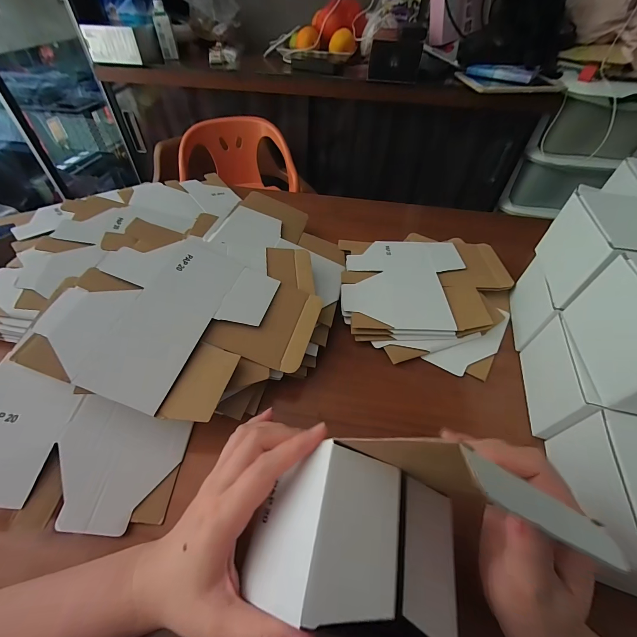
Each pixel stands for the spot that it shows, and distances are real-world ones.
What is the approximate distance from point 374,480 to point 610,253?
30.3 centimetres

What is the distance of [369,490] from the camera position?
0.622 ft

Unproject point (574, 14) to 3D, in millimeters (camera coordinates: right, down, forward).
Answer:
(725, -862, 899)

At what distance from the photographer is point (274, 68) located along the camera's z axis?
1.068m

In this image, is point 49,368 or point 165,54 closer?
point 49,368

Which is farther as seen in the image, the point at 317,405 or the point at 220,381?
the point at 317,405

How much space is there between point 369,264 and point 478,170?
868 millimetres

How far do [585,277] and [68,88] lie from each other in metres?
2.464

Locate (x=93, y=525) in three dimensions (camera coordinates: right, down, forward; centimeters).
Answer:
(-19.3, 17.8, 25.4)

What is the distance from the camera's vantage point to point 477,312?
41.5 cm

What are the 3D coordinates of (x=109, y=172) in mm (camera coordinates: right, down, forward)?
(-1301, -913, 1873)

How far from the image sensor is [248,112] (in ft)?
3.280

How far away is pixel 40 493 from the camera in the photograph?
0.256m

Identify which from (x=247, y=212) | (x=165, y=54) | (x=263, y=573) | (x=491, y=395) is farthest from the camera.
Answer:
(x=165, y=54)

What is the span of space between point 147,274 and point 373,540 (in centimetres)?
32.7

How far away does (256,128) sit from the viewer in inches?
36.67

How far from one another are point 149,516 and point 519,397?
0.410m

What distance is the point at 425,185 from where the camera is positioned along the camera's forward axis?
3.676 feet

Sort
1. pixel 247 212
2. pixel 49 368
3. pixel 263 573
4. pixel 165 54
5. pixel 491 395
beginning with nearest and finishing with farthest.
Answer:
pixel 263 573 < pixel 49 368 < pixel 491 395 < pixel 247 212 < pixel 165 54

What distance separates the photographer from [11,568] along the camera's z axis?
24.9cm

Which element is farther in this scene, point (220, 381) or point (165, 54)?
point (165, 54)

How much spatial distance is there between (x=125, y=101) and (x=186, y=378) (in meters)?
1.216

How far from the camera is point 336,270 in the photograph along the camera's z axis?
1.531 ft
